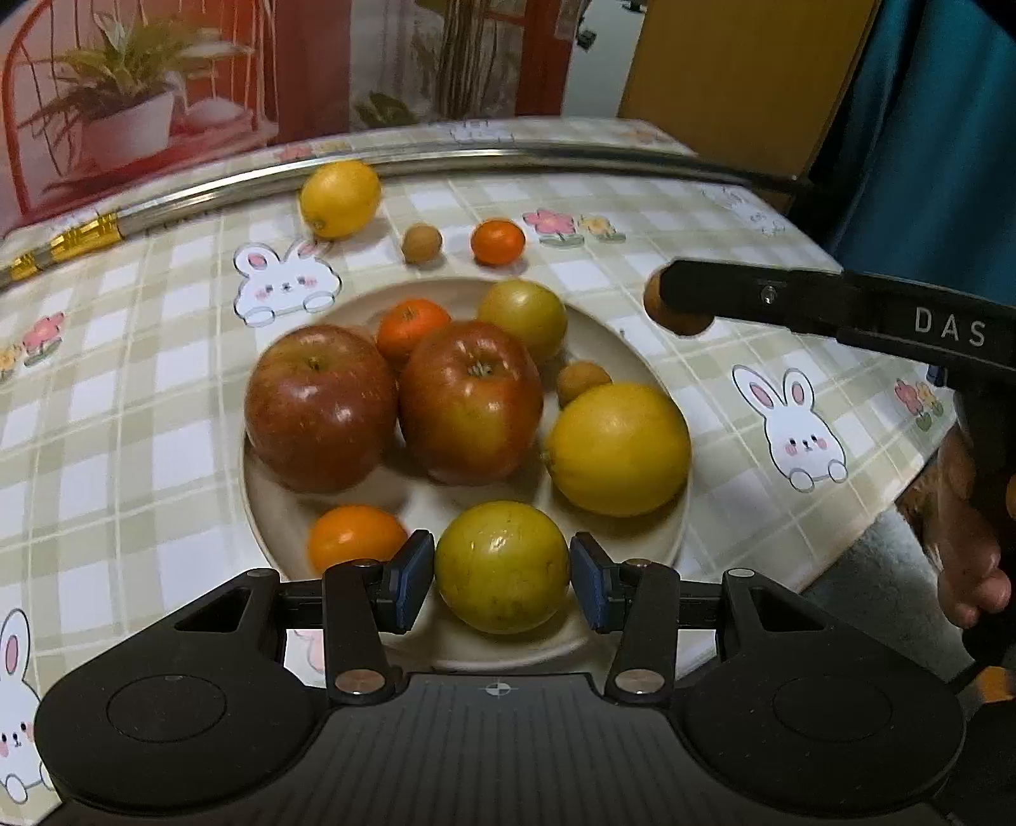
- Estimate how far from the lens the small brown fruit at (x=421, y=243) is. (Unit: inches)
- 11.2 in
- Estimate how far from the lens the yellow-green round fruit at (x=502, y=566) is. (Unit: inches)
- 5.2 in
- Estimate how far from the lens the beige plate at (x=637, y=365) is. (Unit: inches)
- 9.2 in
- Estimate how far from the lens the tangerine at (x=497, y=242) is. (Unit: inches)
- 11.4 in
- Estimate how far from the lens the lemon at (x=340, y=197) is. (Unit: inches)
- 10.7 in
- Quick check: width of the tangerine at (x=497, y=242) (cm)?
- 3.7 cm
